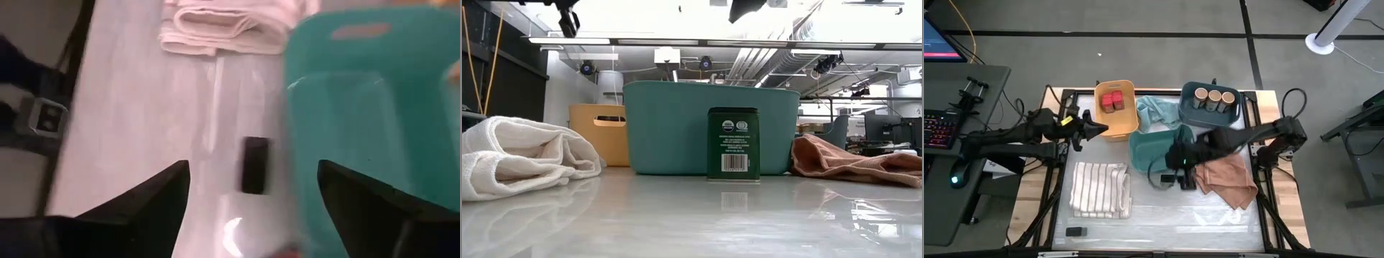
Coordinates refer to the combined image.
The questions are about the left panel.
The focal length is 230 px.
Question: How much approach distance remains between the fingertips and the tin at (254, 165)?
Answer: 7.2 inches

